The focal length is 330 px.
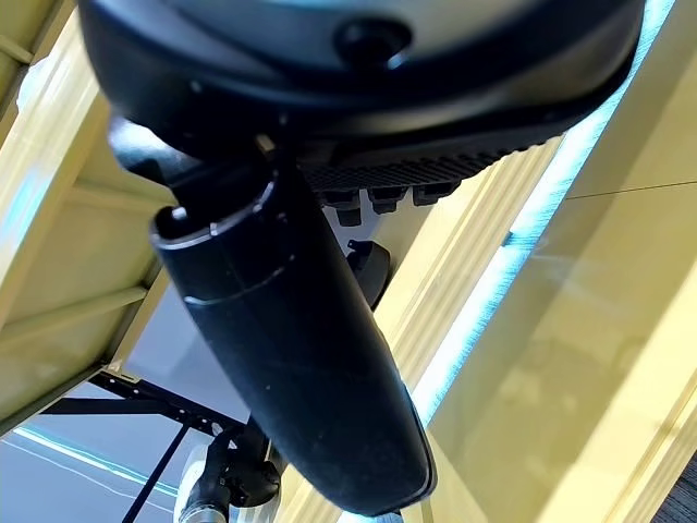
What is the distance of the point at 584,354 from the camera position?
56.1 cm

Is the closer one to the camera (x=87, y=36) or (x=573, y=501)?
(x=87, y=36)

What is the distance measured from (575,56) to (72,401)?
86.8 centimetres

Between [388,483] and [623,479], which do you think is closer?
[388,483]

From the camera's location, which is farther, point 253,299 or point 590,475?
point 590,475

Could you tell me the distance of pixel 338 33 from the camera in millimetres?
47

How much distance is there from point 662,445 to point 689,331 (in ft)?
0.51

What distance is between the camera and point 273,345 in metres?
0.07

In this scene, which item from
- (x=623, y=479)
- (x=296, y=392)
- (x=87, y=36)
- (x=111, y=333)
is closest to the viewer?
(x=87, y=36)

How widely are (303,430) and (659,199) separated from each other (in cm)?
76.2

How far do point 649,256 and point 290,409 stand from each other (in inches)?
27.39

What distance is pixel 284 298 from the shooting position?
0.07 m

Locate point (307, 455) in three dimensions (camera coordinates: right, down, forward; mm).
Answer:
(-10, 45, 80)

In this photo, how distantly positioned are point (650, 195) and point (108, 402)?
1.14m

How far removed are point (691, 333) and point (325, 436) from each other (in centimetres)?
59.5

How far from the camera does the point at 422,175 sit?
0.259 feet

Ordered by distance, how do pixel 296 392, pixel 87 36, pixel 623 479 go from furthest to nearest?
pixel 623 479
pixel 296 392
pixel 87 36

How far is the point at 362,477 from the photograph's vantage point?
8.3 cm

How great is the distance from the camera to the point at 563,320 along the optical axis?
0.63 meters

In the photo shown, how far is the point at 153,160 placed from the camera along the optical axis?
0.200ft

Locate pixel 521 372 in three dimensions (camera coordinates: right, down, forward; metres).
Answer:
(0.347, 0.199, 0.660)

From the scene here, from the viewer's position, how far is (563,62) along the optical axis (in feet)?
0.18

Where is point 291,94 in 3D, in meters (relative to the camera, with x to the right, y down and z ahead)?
(-0.009, -0.027, 0.050)
